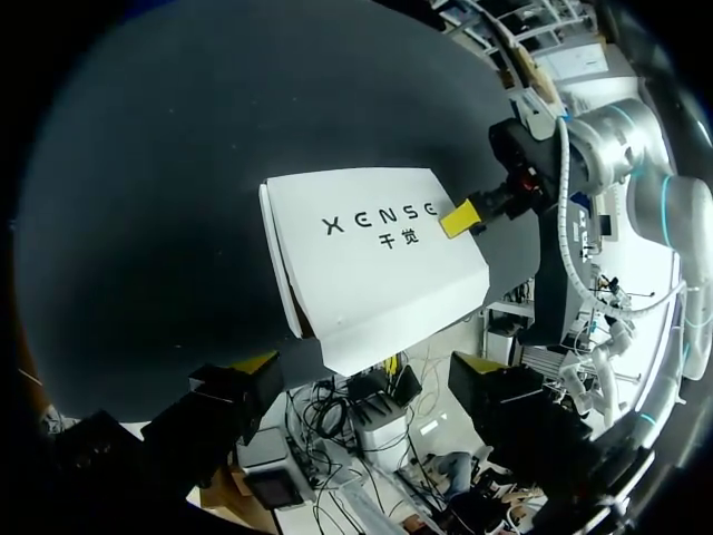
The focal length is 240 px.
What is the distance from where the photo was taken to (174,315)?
0.559 ft

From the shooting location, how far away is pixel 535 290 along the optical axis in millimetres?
952

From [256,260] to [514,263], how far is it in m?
0.504

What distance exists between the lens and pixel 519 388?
0.225 feet

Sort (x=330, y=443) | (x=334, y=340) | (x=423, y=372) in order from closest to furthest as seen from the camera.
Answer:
(x=334, y=340), (x=330, y=443), (x=423, y=372)

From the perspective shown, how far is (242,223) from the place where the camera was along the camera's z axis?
0.201m

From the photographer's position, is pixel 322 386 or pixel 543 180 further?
pixel 322 386

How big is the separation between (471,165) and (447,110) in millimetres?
113

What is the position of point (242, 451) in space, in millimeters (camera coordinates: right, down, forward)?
(-516, 734, 664)

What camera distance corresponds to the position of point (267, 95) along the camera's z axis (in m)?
0.193

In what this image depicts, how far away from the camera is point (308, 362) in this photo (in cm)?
24.3

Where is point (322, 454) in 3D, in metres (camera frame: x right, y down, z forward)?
(-0.209, 0.847, 0.861)

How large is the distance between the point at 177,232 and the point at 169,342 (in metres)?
0.110

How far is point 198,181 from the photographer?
0.569 ft

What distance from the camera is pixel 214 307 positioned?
0.630 feet

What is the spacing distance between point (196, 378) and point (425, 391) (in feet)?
5.289

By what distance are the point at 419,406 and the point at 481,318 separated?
31.89 inches

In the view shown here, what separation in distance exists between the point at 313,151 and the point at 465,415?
2280 mm

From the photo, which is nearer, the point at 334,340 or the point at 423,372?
the point at 334,340

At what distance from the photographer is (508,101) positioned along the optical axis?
1.540ft

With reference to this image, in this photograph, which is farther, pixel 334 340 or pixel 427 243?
pixel 427 243

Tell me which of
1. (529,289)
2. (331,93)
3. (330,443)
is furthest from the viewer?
(529,289)

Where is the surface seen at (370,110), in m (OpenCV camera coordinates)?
(0.005, -0.220, 0.258)
